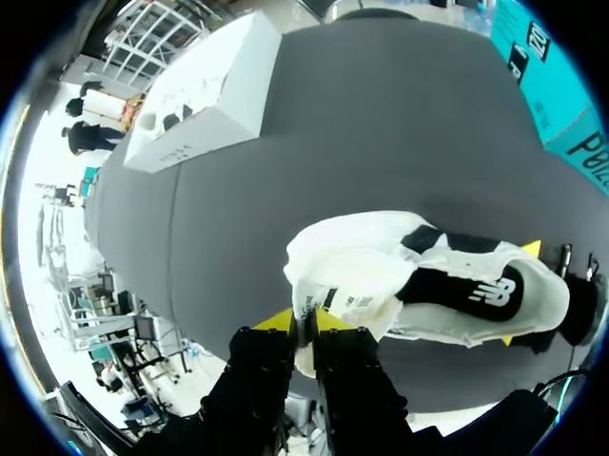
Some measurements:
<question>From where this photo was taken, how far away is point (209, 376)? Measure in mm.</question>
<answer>1407</answer>
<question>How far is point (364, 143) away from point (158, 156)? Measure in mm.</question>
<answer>388</answer>
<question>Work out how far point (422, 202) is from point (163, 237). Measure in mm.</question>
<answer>491</answer>
